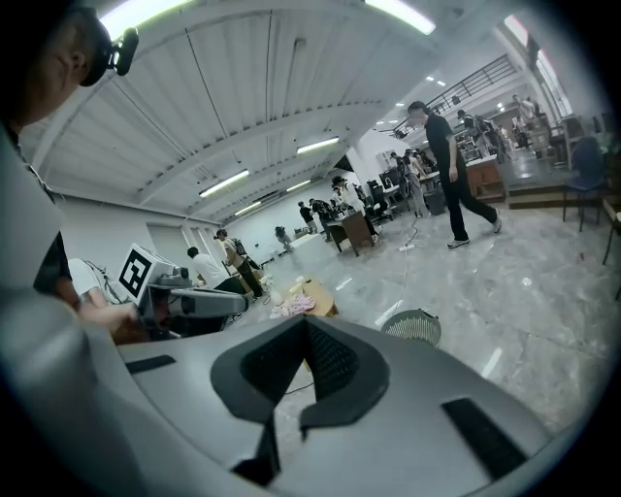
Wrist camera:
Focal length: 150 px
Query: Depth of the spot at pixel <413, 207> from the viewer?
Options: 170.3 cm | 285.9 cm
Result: 285.9 cm
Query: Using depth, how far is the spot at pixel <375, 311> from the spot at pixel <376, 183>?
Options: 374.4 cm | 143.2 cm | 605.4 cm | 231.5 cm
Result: 374.4 cm
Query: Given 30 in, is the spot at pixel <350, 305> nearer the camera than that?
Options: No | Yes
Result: No
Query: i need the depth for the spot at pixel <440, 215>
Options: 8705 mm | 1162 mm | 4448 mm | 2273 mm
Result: 2273 mm
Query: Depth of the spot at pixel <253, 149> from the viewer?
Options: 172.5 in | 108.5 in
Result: 108.5 in
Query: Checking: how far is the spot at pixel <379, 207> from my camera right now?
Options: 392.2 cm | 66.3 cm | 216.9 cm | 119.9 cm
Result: 392.2 cm
